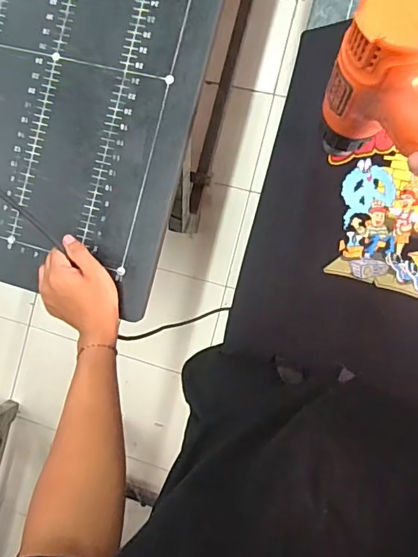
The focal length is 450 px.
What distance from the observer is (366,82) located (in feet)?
1.06

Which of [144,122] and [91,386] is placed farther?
[144,122]

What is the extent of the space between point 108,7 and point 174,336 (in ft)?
3.72

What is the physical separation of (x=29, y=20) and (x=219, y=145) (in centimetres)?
86.8

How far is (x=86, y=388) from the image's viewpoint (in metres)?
0.49

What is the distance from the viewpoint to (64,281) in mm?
527

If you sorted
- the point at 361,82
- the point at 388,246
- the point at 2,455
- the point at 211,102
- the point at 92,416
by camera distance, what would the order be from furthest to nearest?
the point at 2,455
the point at 211,102
the point at 388,246
the point at 92,416
the point at 361,82

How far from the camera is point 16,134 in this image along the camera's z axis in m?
0.58

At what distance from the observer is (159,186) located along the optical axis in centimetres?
55.1

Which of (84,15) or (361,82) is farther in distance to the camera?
(84,15)

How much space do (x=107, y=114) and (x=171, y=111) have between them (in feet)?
0.28

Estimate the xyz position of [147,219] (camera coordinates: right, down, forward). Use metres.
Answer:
(-0.079, -0.077, 0.561)

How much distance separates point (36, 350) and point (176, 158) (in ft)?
4.50

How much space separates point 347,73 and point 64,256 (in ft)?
1.21

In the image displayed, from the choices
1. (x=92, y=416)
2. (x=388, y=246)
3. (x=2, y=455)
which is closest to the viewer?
(x=92, y=416)

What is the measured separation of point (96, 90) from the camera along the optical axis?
55.6 cm

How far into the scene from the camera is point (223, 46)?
4.262ft

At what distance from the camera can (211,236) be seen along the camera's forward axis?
147.1cm

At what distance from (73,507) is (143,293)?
24.8 centimetres

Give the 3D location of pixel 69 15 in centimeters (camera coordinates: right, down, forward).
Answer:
(-18.5, -34.9, 55.5)

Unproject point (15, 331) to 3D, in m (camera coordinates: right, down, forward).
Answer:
(-0.705, 0.185, 1.637)

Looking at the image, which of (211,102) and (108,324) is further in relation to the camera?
(211,102)

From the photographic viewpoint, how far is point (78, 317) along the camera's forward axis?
0.54 metres
